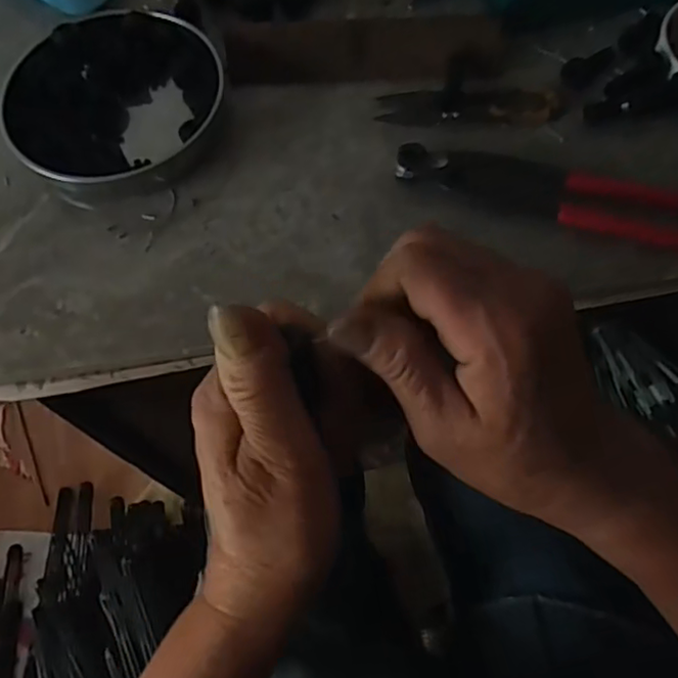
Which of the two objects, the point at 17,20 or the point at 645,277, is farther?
the point at 17,20

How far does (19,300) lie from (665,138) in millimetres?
408

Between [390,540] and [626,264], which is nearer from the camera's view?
[626,264]

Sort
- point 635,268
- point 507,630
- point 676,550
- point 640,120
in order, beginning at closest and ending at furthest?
point 676,550 → point 635,268 → point 640,120 → point 507,630

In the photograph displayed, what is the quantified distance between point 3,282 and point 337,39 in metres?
0.267

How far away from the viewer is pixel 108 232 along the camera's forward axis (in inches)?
15.41

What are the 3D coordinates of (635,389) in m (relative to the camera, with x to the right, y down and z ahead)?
(0.521, 0.088, 1.115)

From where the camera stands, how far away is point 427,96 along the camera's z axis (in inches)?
16.55

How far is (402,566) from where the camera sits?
0.486m

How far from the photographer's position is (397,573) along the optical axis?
484mm

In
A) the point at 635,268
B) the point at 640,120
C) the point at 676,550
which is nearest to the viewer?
the point at 676,550

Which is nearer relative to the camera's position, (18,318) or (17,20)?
(18,318)

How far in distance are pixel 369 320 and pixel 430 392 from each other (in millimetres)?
32

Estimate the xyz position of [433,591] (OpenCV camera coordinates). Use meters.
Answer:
(0.071, 0.191, 0.477)

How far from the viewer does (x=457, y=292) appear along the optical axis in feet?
0.682

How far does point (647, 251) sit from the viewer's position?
0.359 meters

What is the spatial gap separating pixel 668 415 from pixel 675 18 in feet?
2.740

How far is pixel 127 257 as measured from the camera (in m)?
0.383

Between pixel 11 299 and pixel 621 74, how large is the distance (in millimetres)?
415

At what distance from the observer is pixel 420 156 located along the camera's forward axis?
385mm

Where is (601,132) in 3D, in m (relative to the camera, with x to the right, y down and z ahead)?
(0.170, -0.134, 0.412)

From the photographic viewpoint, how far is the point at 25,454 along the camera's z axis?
1.140m

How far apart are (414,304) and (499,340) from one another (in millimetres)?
30
